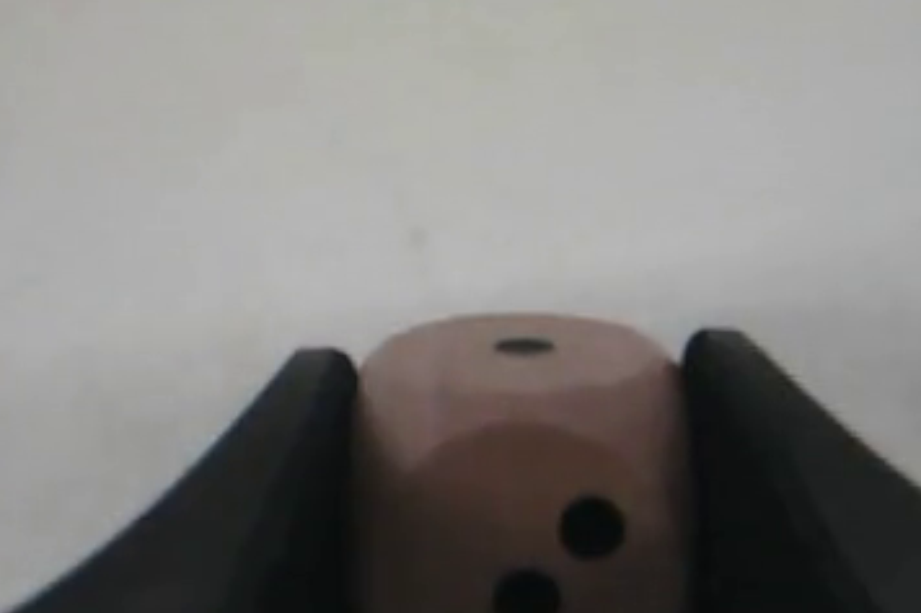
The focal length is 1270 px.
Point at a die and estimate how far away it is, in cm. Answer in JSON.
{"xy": [518, 472], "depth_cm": 9.6}
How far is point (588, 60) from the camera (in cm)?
20.6
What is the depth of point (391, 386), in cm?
11.1
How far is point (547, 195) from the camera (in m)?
0.20
